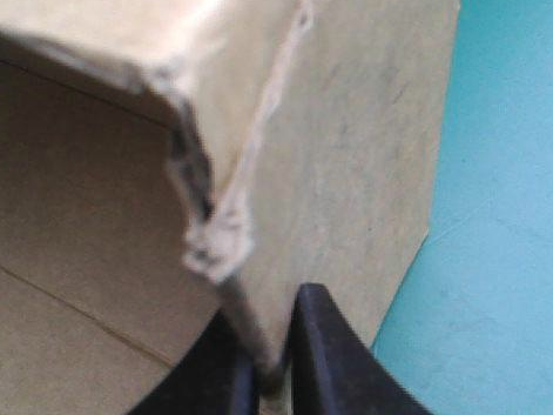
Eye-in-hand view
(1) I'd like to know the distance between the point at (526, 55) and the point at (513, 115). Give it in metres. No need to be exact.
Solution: It comes to 0.03 metres.
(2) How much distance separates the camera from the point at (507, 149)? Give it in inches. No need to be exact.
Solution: 10 inches.
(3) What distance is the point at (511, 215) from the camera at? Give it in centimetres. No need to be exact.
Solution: I'd say 25 centimetres.
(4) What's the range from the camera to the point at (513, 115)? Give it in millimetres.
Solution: I'd estimate 264 millimetres.
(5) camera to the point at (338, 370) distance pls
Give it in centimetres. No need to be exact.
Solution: It's 9 centimetres away.
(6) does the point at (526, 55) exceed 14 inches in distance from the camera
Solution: No.
